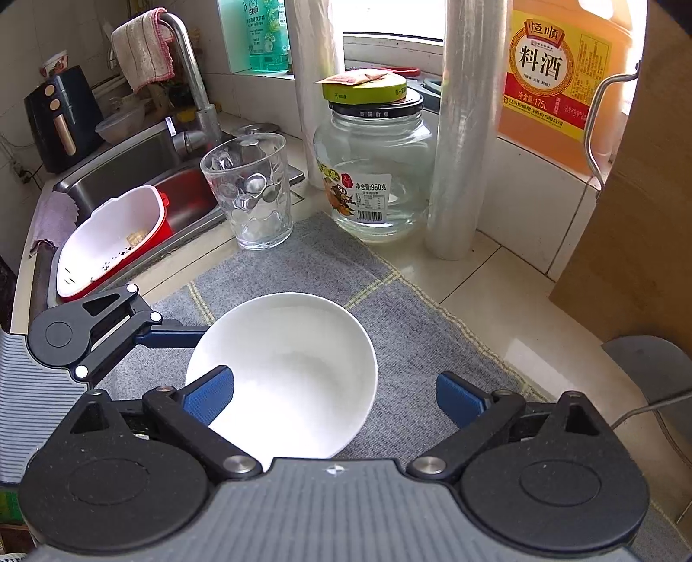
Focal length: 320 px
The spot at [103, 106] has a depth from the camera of 746 millimetres.
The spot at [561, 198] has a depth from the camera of 214 millimetres.
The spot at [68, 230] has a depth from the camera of 505 millimetres.
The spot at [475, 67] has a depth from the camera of 159 millimetres.
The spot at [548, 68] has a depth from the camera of 159 millimetres.
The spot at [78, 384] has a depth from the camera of 121 millimetres.
